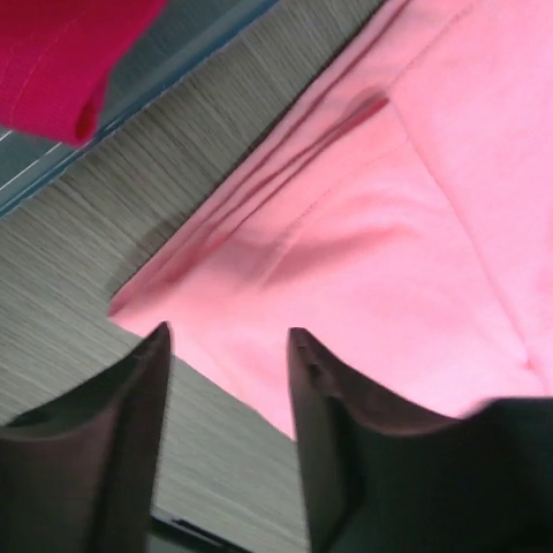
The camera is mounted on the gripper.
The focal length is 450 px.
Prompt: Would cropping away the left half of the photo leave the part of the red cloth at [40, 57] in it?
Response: No

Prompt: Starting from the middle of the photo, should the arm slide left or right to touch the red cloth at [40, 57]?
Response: Left

